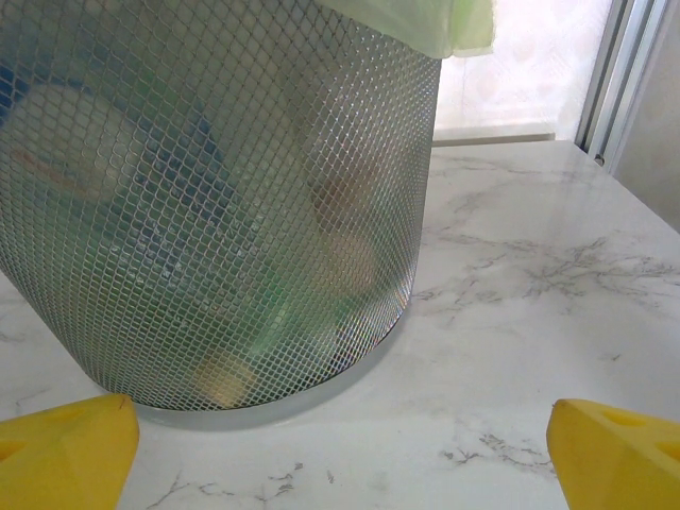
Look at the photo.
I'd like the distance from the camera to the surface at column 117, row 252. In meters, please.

0.130

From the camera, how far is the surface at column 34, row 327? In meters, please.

0.263

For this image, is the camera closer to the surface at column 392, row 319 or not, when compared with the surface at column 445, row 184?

yes

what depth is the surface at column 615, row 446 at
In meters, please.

0.072

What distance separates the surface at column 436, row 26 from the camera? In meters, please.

0.116

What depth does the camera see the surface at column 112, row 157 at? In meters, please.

0.113

